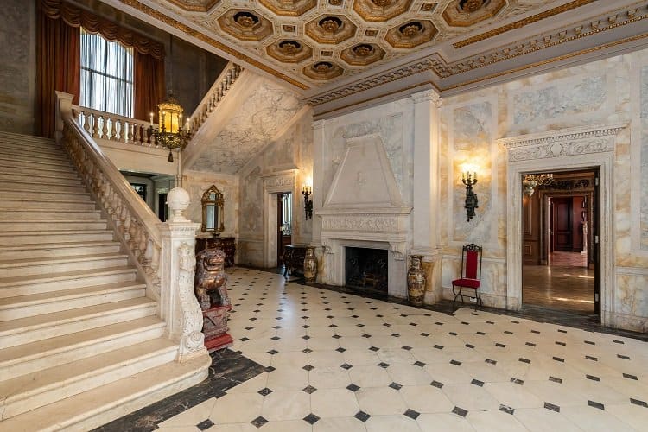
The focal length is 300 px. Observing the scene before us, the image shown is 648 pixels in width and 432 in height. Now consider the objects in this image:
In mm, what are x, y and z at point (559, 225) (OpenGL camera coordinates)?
(11142, -429, -14195)

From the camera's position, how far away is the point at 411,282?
18.0ft

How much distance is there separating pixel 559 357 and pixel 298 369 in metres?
2.97

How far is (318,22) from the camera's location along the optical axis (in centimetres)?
486

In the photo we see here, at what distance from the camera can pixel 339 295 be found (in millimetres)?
6195

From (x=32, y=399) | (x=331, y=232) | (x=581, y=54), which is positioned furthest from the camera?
(x=331, y=232)

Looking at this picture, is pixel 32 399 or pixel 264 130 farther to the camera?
pixel 264 130

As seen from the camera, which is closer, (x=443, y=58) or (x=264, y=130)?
(x=443, y=58)

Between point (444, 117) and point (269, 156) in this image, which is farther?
point (269, 156)

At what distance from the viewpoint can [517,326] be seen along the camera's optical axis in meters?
4.43

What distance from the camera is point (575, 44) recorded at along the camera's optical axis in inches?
184

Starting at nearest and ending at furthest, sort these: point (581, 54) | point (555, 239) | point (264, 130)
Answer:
point (581, 54) → point (264, 130) → point (555, 239)

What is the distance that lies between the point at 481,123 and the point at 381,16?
2.60 metres

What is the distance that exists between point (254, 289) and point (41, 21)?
8.93 metres

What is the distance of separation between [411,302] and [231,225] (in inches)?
263

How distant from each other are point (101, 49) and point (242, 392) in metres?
10.9

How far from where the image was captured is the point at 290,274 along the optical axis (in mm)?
8312

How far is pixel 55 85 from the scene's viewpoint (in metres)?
7.98

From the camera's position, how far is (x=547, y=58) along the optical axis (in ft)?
16.1

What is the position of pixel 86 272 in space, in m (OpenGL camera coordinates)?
(-2.70, -0.64, -3.41)

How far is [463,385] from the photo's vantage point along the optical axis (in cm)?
284

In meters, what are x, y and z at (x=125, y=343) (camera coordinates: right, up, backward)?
(-1.87, -1.20, -2.82)

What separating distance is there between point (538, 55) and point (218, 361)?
6562 mm
